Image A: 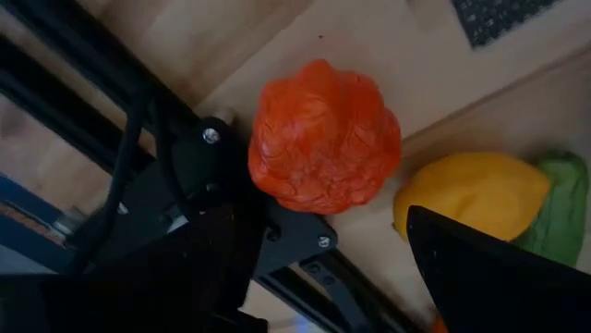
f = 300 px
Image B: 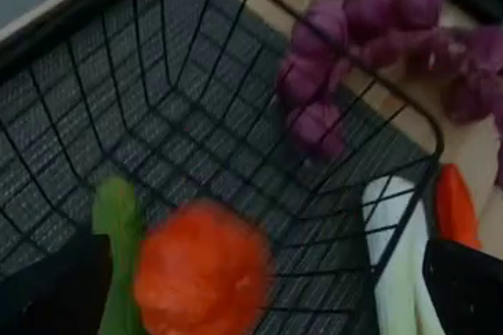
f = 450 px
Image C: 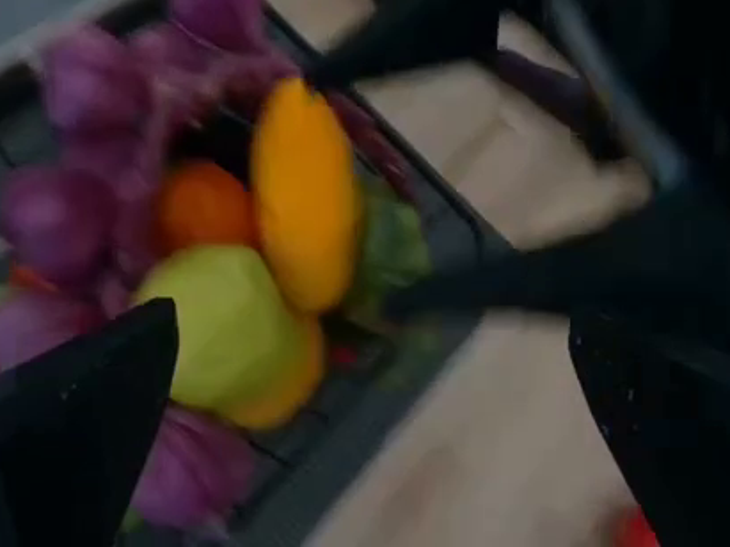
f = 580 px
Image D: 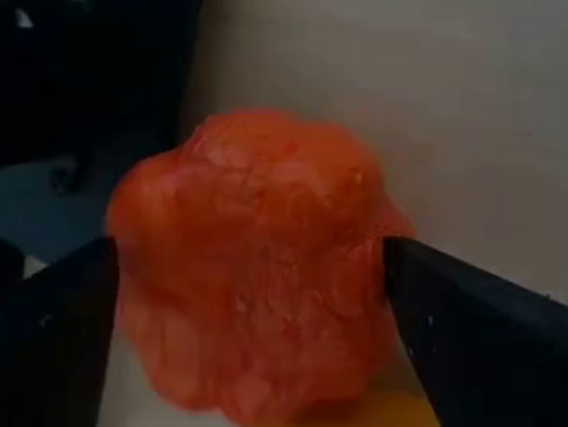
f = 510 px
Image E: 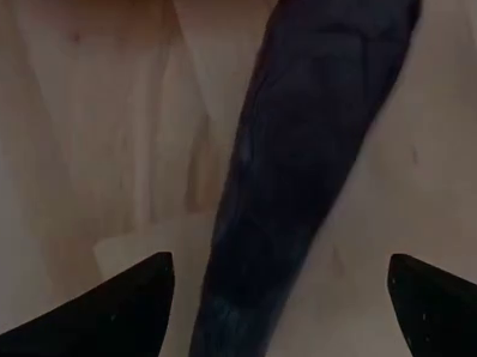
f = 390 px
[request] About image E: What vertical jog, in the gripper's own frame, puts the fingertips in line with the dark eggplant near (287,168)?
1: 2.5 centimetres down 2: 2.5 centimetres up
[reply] 2
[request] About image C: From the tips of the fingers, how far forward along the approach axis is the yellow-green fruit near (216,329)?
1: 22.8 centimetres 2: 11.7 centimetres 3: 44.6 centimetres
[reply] 2
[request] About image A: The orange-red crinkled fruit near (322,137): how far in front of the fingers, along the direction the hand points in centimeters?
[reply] 2.3 centimetres.
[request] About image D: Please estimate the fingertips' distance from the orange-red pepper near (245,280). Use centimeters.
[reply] 0.5 centimetres.
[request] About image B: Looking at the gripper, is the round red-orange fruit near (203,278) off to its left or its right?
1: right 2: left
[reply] 2
